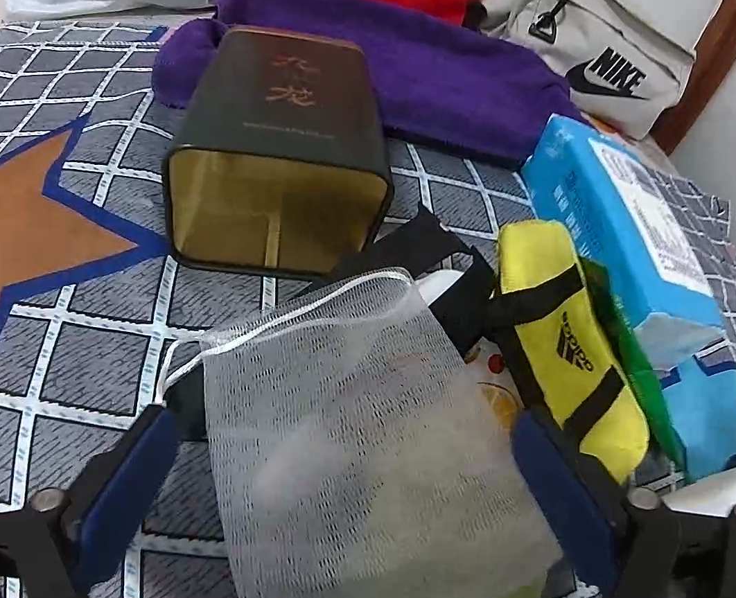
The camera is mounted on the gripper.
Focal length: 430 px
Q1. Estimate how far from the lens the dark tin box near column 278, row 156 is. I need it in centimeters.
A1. 12.8 centimeters.

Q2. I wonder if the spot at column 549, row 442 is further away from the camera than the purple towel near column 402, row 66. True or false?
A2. False.

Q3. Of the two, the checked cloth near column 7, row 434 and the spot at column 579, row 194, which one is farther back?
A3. The spot at column 579, row 194.

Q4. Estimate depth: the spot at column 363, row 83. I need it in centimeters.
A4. 17.4 centimeters.

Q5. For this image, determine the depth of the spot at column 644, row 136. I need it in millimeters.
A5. 502 millimeters.

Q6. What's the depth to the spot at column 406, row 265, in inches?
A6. 6.4 inches.

